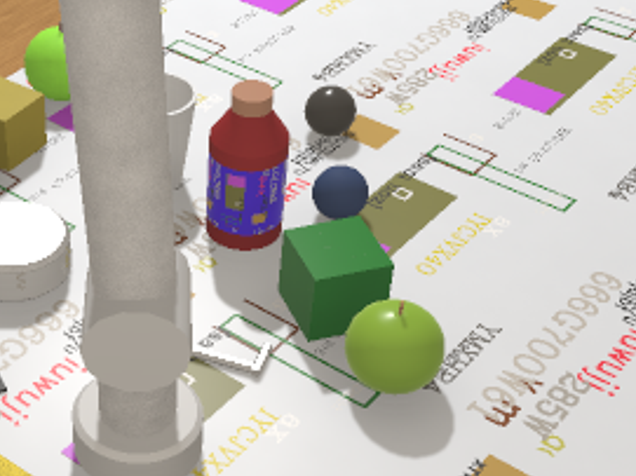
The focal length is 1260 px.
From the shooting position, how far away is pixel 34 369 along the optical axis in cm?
85.7

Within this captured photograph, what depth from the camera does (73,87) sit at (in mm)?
625

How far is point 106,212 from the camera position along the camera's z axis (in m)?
0.664

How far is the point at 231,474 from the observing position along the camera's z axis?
2.635ft
